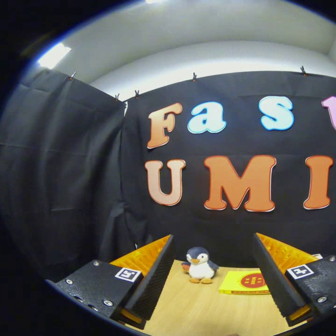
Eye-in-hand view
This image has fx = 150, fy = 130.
Given the spot at (116,263) and the small plush penguin @ (201,265), the farther one from the lens is the small plush penguin @ (201,265).
The spot at (279,222) appears at a camera distance of 54.9 cm.
From the camera, the spot at (118,77) is more distant than the spot at (269,144) by 127.6 cm.
Of the spot at (328,248) and the spot at (172,168), the more distant from the viewpoint is the spot at (172,168).
As far as I can tell, the spot at (295,190) is 52.3 cm from the camera.
